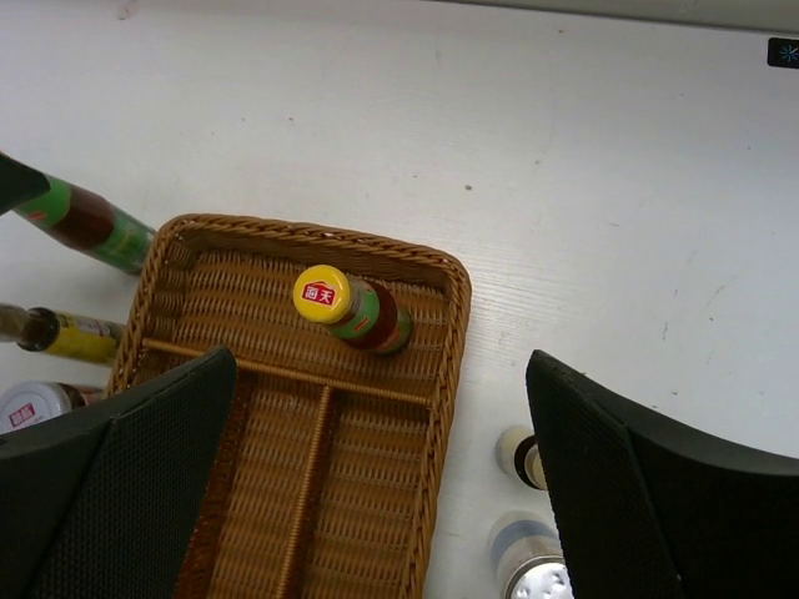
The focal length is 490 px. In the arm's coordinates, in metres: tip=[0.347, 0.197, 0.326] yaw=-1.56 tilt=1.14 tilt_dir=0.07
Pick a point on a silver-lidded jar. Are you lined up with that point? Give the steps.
Silver-lidded jar: pixel (526, 552)
Where the gripper would land if lowered straight down: (427, 405)
Error right in the picture ≈ 0.066 m
Error up in the picture ≈ -0.094 m
Picture right, in the arm's axes = (cos(yaw), sin(yaw)) = (cos(-1.56), sin(-1.56)) = (0.011, -1.000)
Picture up, in the arm's axes = (-sin(yaw), cos(yaw)) = (1.000, 0.011)
Move = error right × picture right + error up × picture up = 0.066 × (0.011, -1.000) + (-0.094) × (1.000, 0.011) = (-0.093, -0.067) m
Goal = tip + move = (0.347, 0.197) + (-0.093, -0.067) = (0.254, 0.130) m
Length of the move = √((-0.093)² + (-0.067)²) = 0.115 m
Lined up (within 0.02 m)? 0.115 ≥ 0.02, so no
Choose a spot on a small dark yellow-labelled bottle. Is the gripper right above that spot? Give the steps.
Small dark yellow-labelled bottle: pixel (358, 311)
Where the gripper would land if lowered straight down: (427, 405)
Error right in the picture ≈ -0.035 m
Error up in the picture ≈ 0.051 m
Picture right, in the arm's axes = (cos(yaw), sin(yaw)) = (cos(-1.56), sin(-1.56)) = (0.011, -1.000)
Picture up, in the arm's axes = (-sin(yaw), cos(yaw)) = (1.000, 0.011)
Move = error right × picture right + error up × picture up = -0.035 × (0.011, -1.000) + 0.051 × (1.000, 0.011) = (0.051, 0.036) m
Goal = tip + move = (0.347, 0.197) + (0.051, 0.036) = (0.398, 0.233) m
Length of the move = √(0.051² + 0.036²) = 0.062 m
Lined up (within 0.02 m)? 0.062 ≥ 0.02, so no
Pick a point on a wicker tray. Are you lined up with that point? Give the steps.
Wicker tray: pixel (320, 504)
Where the gripper would land if lowered straight down: (427, 405)
Error right in the picture ≈ -0.098 m
Error up in the picture ≈ -0.084 m
Picture right, in the arm's axes = (cos(yaw), sin(yaw)) = (cos(-1.56), sin(-1.56)) = (0.011, -1.000)
Picture up, in the arm's axes = (-sin(yaw), cos(yaw)) = (1.000, 0.011)
Move = error right × picture right + error up × picture up = -0.098 × (0.011, -1.000) + (-0.084) × (1.000, 0.011) = (-0.085, 0.097) m
Goal = tip + move = (0.347, 0.197) + (-0.085, 0.097) = (0.262, 0.294) m
Length of the move = √((-0.085)² + 0.097²) = 0.129 m
Lined up (within 0.02 m)? 0.129 ≥ 0.02, so no
